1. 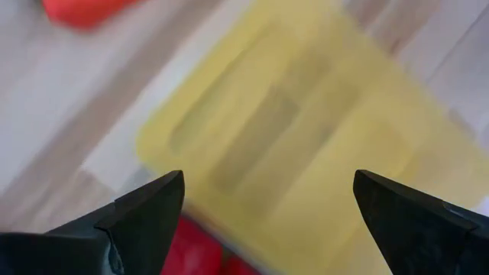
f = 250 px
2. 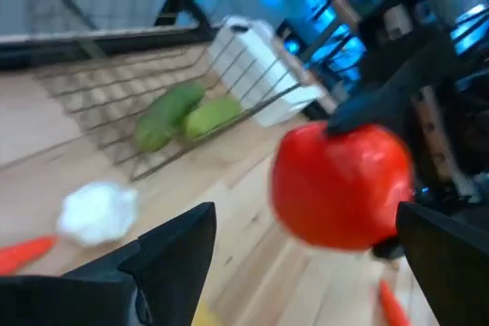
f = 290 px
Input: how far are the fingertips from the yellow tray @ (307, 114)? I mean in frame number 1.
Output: Distance from the fingertips to the yellow tray @ (307, 114): 6.4 inches.
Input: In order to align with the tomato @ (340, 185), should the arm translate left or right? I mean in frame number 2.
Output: To line up with the tomato @ (340, 185), the gripper must shift right.
